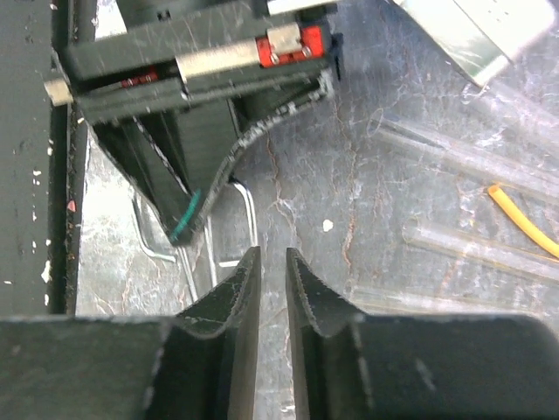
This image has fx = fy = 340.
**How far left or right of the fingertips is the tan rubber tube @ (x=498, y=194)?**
0.152 m to the right

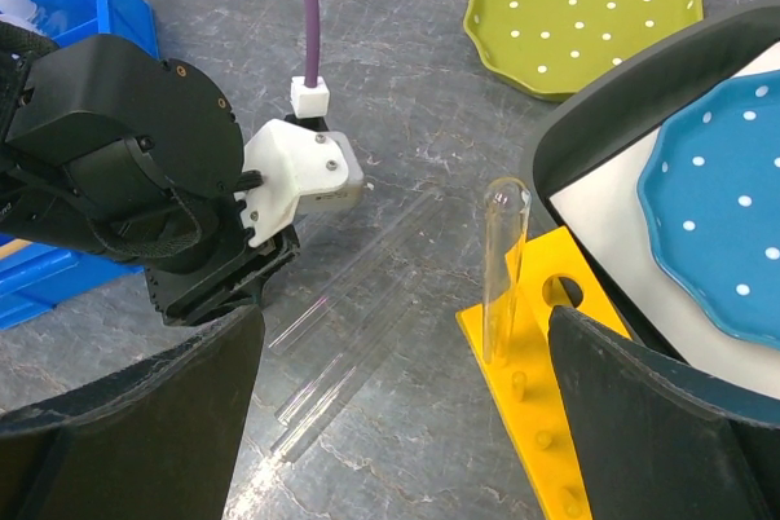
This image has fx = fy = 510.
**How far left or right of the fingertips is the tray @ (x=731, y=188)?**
0.206 m to the right

